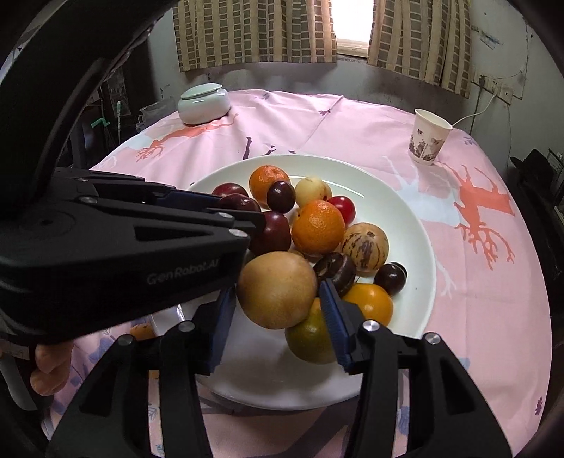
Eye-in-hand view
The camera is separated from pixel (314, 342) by one hundred thirteen millimetres.
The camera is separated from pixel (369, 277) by one hundred seventy millimetres.
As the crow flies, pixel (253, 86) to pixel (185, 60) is four hundred seventy-eight millimetres.
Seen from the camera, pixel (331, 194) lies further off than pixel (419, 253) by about fifty-four millimetres.
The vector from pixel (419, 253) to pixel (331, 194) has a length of one hundred four millimetres.
